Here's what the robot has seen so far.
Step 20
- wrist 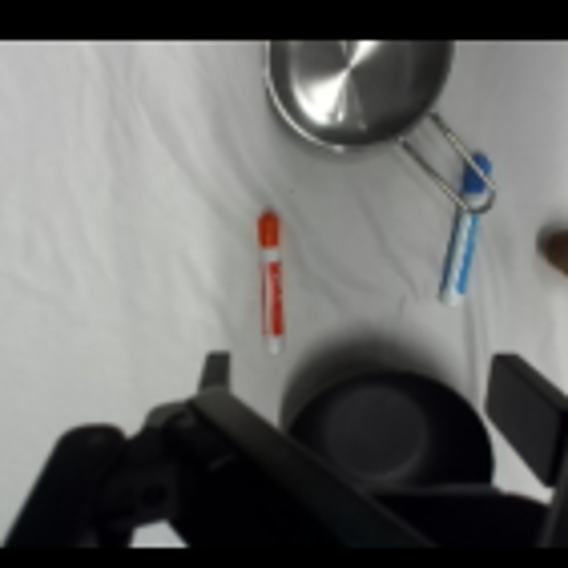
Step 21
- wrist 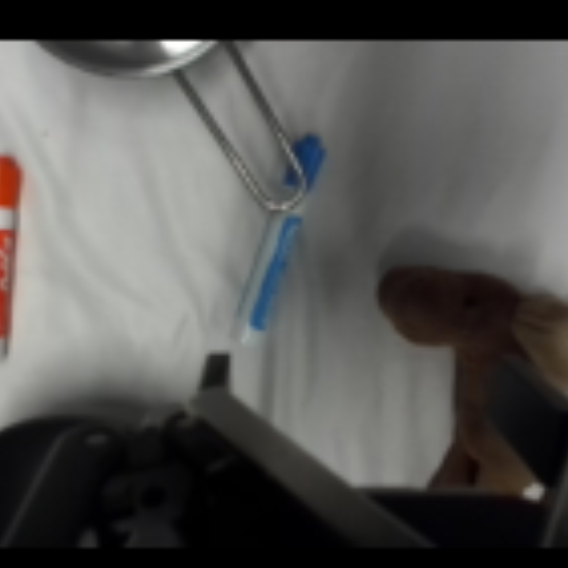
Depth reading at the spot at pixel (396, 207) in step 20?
16.6in
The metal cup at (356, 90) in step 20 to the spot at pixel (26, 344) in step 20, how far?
14.8in
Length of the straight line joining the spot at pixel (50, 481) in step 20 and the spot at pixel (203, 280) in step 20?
14.1in
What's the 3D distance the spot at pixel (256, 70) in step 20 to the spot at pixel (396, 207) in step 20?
6.4in
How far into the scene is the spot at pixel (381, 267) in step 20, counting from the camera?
17.1in
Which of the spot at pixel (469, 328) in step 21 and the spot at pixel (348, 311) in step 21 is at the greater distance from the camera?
The spot at pixel (348, 311) in step 21
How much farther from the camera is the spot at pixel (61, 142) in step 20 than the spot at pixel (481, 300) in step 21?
7.5in
